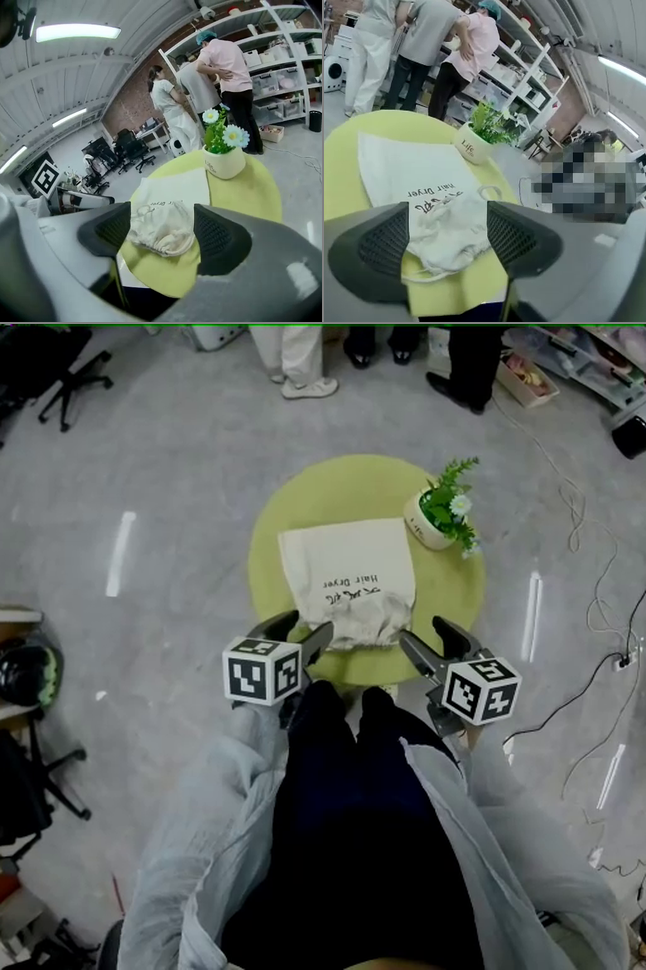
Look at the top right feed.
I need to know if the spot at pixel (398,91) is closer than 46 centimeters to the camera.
No.

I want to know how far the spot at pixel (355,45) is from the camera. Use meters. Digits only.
0.451

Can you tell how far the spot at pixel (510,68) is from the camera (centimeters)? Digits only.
192.4

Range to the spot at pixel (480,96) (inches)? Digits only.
74.6

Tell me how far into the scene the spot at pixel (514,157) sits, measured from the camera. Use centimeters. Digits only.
292.8

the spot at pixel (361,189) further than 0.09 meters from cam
Yes.

